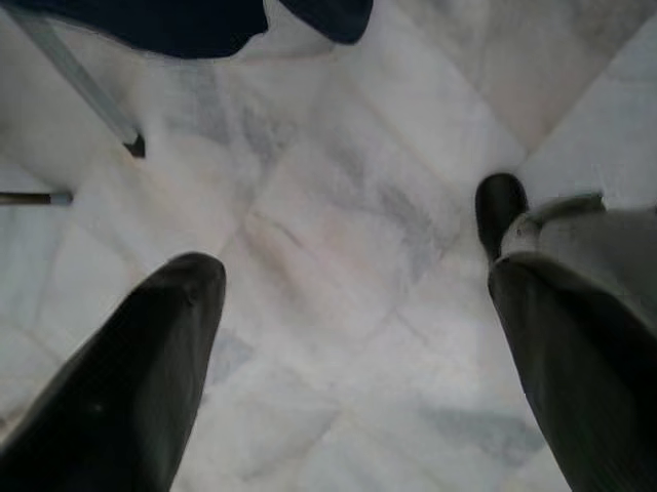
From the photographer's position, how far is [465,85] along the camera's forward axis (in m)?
0.574

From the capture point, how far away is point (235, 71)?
2.041 ft

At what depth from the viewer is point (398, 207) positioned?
620 mm

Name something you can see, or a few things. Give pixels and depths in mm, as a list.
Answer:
- marble floor (340,235): 643 mm

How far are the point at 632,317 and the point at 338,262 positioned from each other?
58.6 centimetres

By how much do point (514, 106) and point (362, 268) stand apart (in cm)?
31.1

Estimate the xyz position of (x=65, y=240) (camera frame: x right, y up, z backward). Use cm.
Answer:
(-48.3, 0.8, -74.2)

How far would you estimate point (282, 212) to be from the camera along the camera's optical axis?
0.652m

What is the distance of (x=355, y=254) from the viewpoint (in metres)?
0.645

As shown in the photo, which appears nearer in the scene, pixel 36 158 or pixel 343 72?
pixel 343 72

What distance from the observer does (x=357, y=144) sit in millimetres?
613

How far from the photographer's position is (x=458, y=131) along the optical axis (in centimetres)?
58.7

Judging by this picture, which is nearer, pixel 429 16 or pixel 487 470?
pixel 429 16

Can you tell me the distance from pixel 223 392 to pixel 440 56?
25.09 inches

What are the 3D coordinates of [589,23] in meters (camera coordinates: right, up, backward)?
(0.326, 0.285, -0.537)

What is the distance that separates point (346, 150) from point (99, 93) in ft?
1.143

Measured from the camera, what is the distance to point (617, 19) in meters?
0.532
